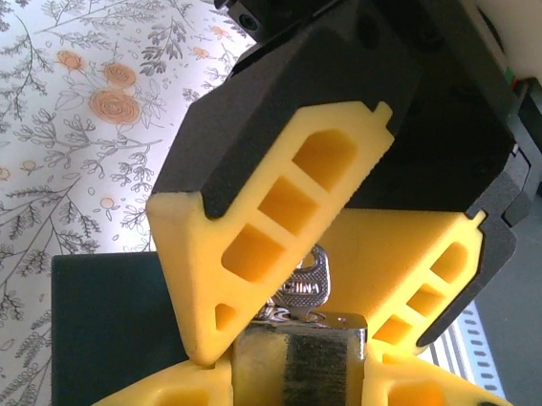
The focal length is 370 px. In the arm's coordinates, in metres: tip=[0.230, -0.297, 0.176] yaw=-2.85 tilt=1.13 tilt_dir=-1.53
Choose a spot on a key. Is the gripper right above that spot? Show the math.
Key: pixel (306, 289)
Going straight down, the gripper lands at: (294, 364)
Error right in the picture ≈ -0.005 m (as if seen from straight overhead; perspective puts the point's pixel right of the landing spot)
Error up in the picture ≈ 0.013 m
Picture right, in the arm's axes = (cos(yaw), sin(yaw)) = (cos(-2.85), sin(-2.85)) = (-0.958, -0.287)
Picture up, in the arm's axes = (-sin(yaw), cos(yaw)) = (0.287, -0.958)
Move = error right × picture right + error up × picture up = -0.005 × (-0.958, -0.287) + 0.013 × (0.287, -0.958) = (0.009, -0.011) m
Target = tip + move = (0.230, -0.297) + (0.009, -0.011) = (0.239, -0.308) m
Distance to move = √(0.009² + (-0.011)²) = 0.014 m
Lined up (within 0.02 m)? 0.014 < 0.02, so yes
